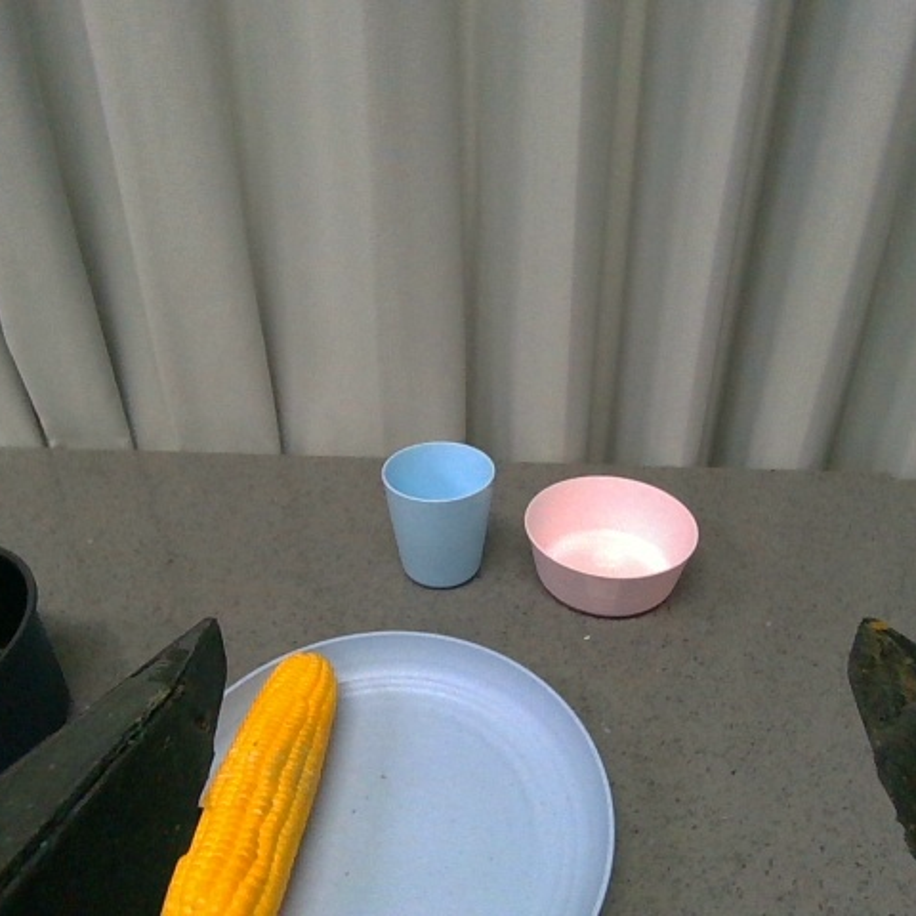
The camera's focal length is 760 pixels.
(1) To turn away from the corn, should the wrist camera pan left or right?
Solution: right
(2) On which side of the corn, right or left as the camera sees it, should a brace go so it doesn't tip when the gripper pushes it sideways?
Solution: left
